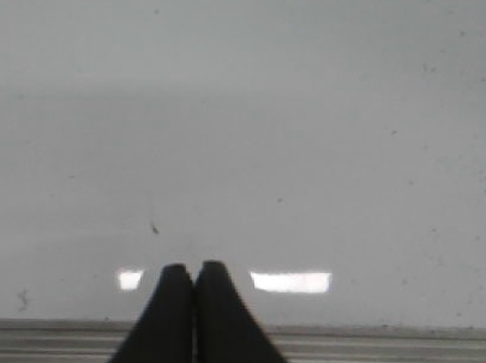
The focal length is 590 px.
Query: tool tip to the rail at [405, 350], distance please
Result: 78 millimetres
